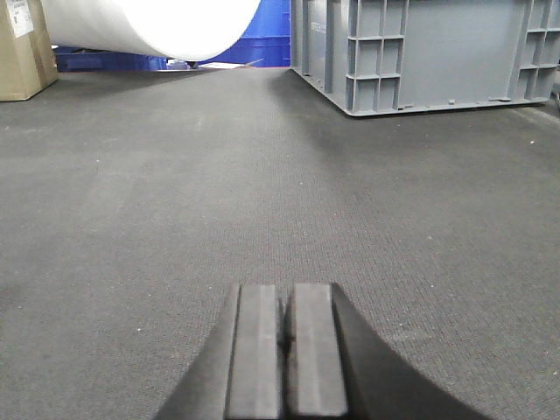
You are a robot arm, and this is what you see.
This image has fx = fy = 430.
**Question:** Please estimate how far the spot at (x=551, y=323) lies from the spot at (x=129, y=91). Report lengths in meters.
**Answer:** About 0.998 m

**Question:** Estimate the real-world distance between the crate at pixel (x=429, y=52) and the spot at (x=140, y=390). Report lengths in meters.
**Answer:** About 0.704 m

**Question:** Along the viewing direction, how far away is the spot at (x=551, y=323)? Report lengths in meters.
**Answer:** About 0.312 m

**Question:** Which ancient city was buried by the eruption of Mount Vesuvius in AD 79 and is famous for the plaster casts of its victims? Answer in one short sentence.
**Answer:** The city was Pompeii.

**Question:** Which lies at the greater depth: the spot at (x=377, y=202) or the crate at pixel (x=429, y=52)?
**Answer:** The crate at pixel (x=429, y=52)

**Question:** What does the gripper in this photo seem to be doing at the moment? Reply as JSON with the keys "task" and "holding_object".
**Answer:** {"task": "waiting or moving over an empty dark surface", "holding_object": false}

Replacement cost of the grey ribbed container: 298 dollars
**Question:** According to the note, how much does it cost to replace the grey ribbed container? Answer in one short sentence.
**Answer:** Replacing it costs 298 dollars.

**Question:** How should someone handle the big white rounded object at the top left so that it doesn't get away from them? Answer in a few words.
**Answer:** Steady it with both hands

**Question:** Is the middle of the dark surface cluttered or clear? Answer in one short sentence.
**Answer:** The middle of the dark surface is clear.

